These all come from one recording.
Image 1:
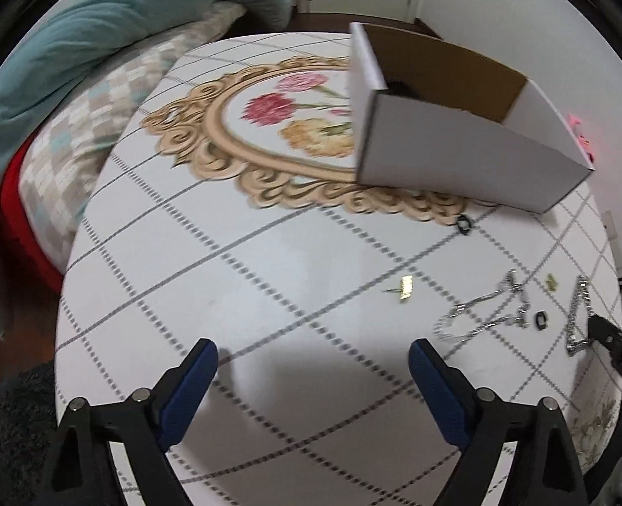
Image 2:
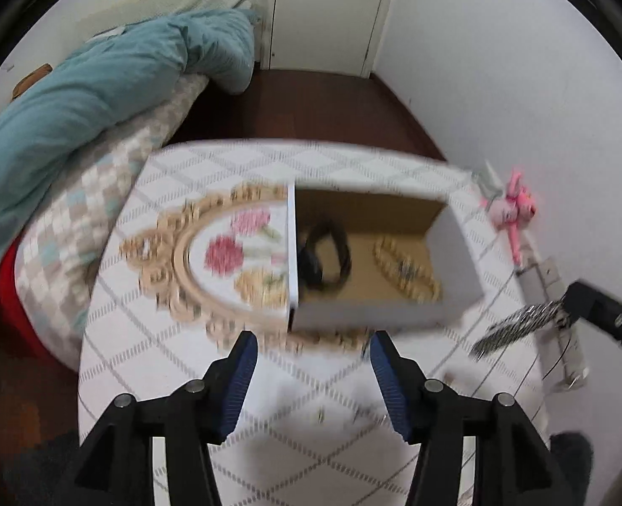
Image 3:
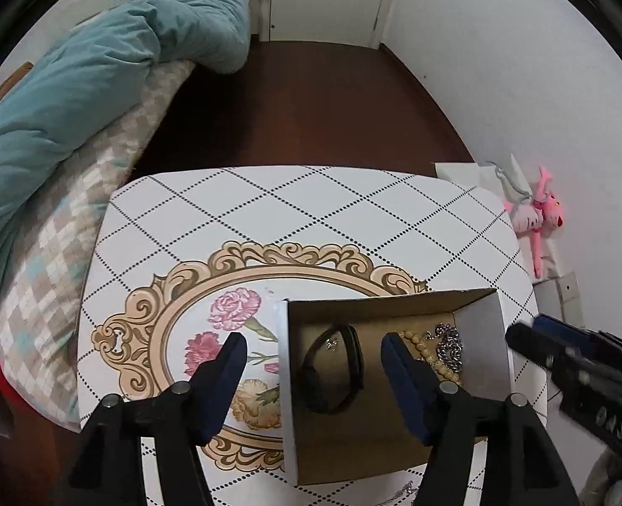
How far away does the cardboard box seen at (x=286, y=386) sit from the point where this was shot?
The cardboard box seen at (x=286, y=386) appears at a camera distance of 13.1 centimeters.
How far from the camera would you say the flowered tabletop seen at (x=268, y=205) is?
The scene depth at the flowered tabletop seen at (x=268, y=205) is 26.5 centimeters.
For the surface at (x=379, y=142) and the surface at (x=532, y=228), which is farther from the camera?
Between the surface at (x=379, y=142) and the surface at (x=532, y=228), the one lying at greater depth is the surface at (x=379, y=142).
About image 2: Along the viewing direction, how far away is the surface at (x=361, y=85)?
The picture puts the surface at (x=361, y=85) at a depth of 173.5 centimeters.
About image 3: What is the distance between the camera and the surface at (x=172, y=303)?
As far as I can tell, the surface at (x=172, y=303) is 21.1 centimeters from the camera.
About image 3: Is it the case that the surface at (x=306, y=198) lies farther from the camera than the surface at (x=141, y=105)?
nope
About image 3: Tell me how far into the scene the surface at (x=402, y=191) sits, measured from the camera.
Seen from the camera, the surface at (x=402, y=191) lies at a depth of 29.4 centimeters.
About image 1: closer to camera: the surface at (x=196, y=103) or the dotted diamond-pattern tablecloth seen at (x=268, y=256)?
In the depth comparison of the surface at (x=196, y=103) and the dotted diamond-pattern tablecloth seen at (x=268, y=256), the closer one is the dotted diamond-pattern tablecloth seen at (x=268, y=256).
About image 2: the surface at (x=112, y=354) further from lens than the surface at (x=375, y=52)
nope
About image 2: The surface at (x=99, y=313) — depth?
The camera sees the surface at (x=99, y=313) at a depth of 20.2 centimeters.
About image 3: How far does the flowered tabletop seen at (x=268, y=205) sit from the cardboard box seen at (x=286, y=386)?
From the cardboard box seen at (x=286, y=386) to the flowered tabletop seen at (x=268, y=205) it is 18.5 centimeters.
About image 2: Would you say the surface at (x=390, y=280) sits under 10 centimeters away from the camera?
nope
